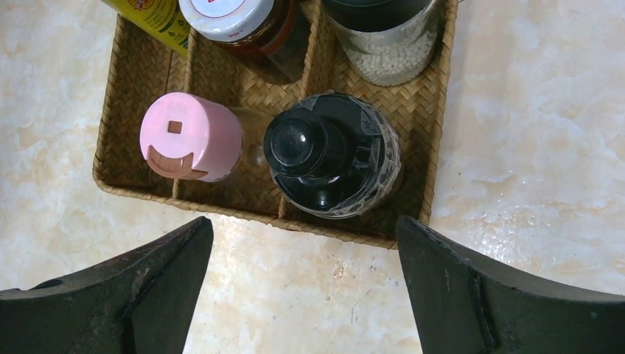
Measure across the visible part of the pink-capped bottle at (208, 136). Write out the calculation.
Actual size ≈ 4.5 cm
Endpoints: (203, 180), (213, 101)
Size in the image = √((213 - 203)² + (180 - 101)²) = 80 px
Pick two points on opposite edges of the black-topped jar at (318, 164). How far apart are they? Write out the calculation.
Actual size ≈ 5.7 cm
Endpoints: (280, 188), (388, 123)
Size in the image = √((388 - 280)² + (188 - 123)²) = 126 px
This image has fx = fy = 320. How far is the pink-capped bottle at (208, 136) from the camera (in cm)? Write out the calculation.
Distance from the camera = focal length × actual size / size in the image = 320 × 4.5 / 80 = 18.0 cm
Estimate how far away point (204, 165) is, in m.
0.170
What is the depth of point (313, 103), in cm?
14.4
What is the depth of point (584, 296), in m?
0.061
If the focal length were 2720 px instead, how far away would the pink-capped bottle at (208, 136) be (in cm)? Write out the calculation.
Distance from the camera = focal length × actual size / size in the image = 2720 × 4.5 / 80 = 153.0 cm
